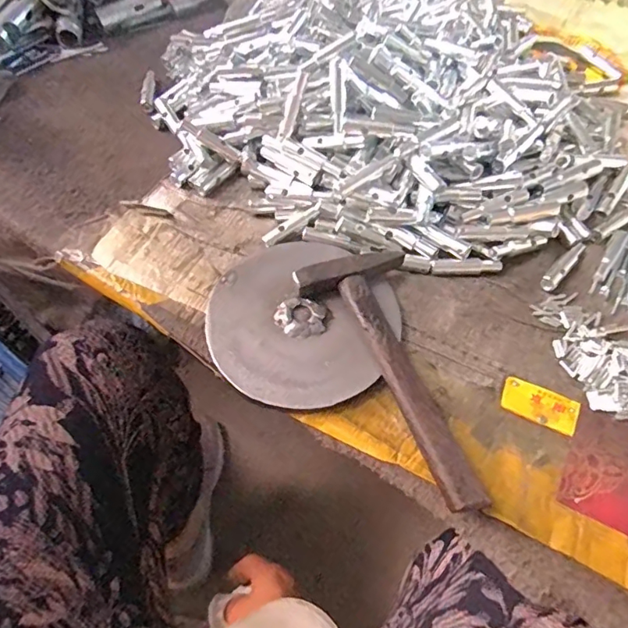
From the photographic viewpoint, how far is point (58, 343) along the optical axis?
44.1 cm

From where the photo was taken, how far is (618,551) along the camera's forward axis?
265mm

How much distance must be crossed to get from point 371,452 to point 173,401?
9.89 inches

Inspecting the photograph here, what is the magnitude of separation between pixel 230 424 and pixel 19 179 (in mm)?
592

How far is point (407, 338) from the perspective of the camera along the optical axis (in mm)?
337

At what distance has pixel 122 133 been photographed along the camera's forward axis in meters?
0.456

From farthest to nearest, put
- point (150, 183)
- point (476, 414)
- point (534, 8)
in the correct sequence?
point (534, 8) > point (150, 183) > point (476, 414)

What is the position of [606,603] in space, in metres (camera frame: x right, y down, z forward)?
(0.150, 0.149, 0.255)

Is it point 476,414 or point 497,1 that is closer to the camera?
point 476,414

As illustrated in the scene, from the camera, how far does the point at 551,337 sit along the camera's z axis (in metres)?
0.338

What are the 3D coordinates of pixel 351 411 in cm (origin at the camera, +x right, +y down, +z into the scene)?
(2.3, 6.0, 30.9)

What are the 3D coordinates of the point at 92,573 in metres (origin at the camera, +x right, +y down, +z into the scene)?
(-0.182, 0.213, 0.411)

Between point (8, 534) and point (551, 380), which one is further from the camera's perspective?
point (8, 534)

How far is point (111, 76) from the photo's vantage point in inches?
19.76

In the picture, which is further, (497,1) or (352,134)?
(497,1)

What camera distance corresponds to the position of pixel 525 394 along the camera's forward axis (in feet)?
1.034

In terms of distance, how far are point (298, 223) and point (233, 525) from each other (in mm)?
604

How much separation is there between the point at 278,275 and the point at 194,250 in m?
0.072

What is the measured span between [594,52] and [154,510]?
61.9 centimetres

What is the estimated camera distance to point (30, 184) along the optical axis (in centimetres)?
41.1

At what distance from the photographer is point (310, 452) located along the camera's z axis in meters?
0.842

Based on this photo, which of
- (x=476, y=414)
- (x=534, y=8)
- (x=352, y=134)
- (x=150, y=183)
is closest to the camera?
(x=476, y=414)

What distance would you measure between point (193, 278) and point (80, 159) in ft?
0.551
